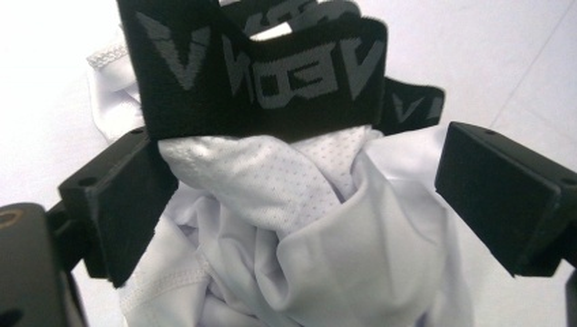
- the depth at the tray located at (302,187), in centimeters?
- not found
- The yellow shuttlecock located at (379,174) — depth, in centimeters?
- not in view
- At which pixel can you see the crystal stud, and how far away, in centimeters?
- not found
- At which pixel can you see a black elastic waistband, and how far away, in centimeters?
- (259,75), 9.8 centimetres
